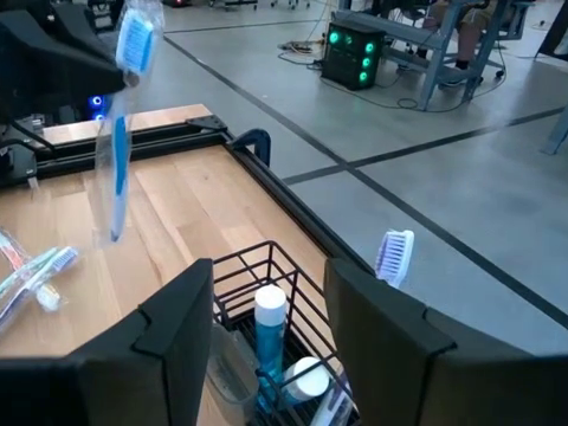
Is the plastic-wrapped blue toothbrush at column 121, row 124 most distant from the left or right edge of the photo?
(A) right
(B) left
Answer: (A) right
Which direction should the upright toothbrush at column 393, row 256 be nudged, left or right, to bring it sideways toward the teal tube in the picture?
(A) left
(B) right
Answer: (A) left
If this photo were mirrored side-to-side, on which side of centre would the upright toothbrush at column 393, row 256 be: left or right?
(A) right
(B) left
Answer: (B) left
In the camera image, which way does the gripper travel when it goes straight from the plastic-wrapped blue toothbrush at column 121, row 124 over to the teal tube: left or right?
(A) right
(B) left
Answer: (A) right
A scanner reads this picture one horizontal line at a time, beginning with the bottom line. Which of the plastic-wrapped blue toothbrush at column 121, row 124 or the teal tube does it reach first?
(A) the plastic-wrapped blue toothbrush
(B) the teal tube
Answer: (B) the teal tube
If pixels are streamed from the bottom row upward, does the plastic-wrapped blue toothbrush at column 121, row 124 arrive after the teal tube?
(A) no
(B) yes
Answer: (B) yes
